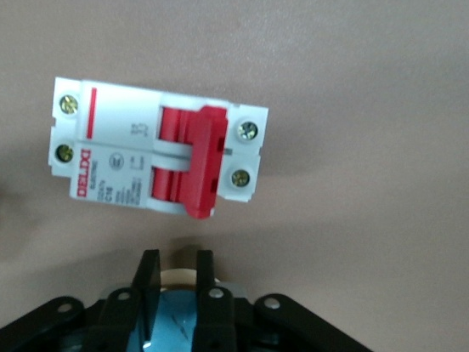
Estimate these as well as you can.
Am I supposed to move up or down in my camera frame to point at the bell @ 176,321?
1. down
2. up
1. down
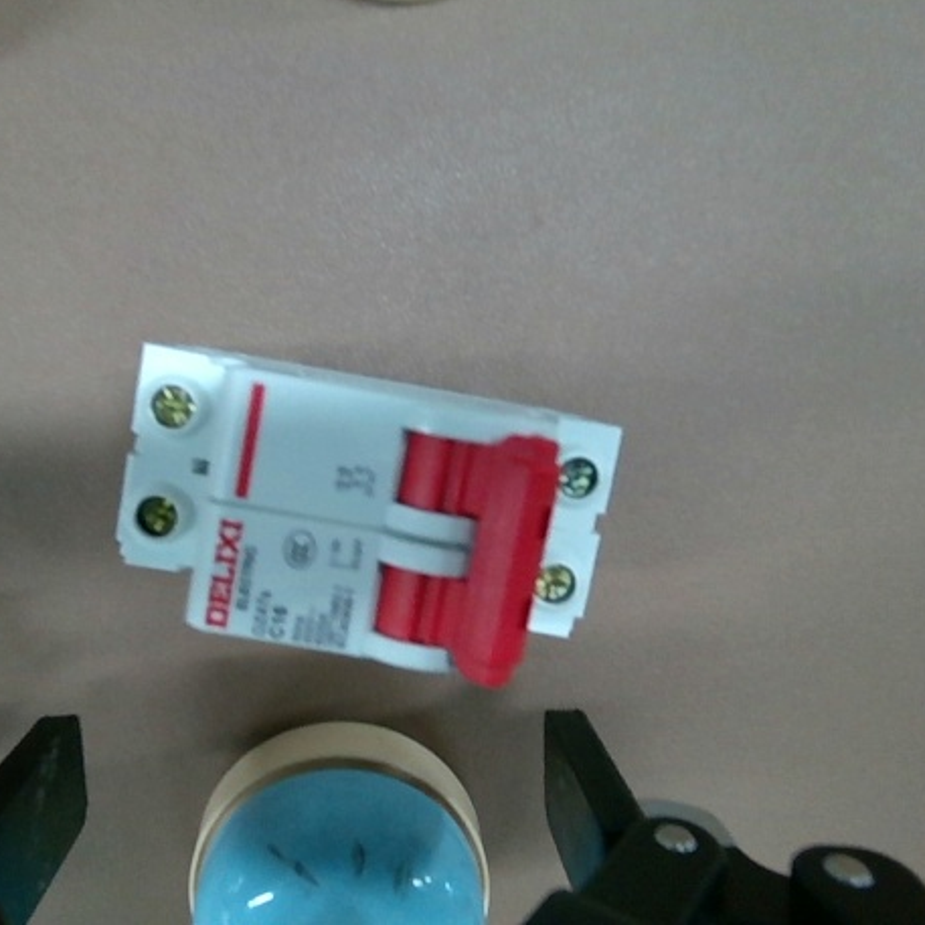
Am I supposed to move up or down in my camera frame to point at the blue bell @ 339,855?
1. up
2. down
2. down
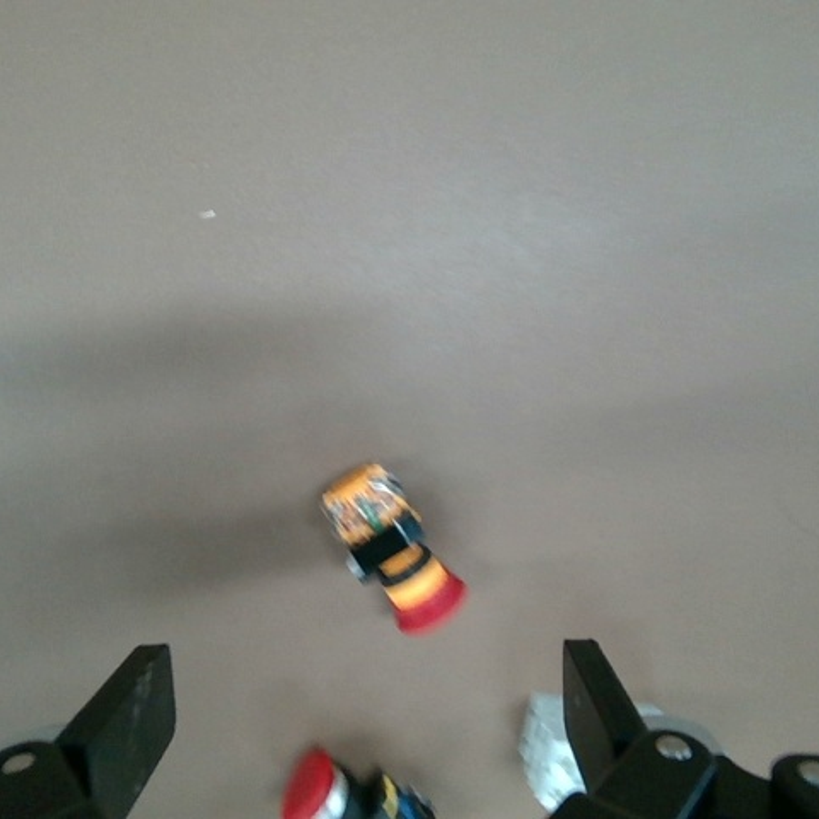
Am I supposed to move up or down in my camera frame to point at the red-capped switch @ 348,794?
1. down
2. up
1. down
